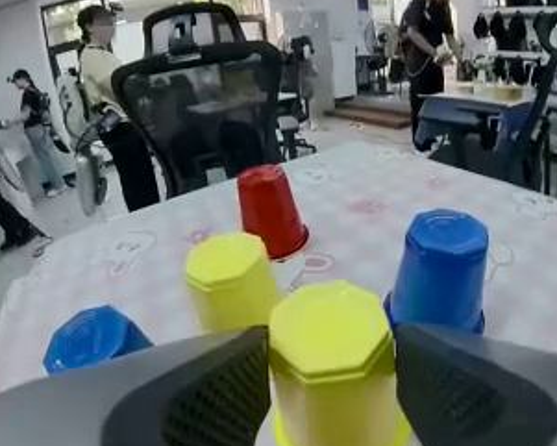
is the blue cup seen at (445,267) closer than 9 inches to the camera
yes

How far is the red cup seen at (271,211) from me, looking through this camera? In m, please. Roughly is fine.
Somewhere near 0.26 meters.

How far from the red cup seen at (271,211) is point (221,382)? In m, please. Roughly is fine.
Estimated: 0.19 meters.

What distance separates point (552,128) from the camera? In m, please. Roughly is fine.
1.16 meters, roughly.

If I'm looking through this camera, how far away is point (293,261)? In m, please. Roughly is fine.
It's about 0.27 meters away.

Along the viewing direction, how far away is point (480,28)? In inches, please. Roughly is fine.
Its depth is about 75 inches.

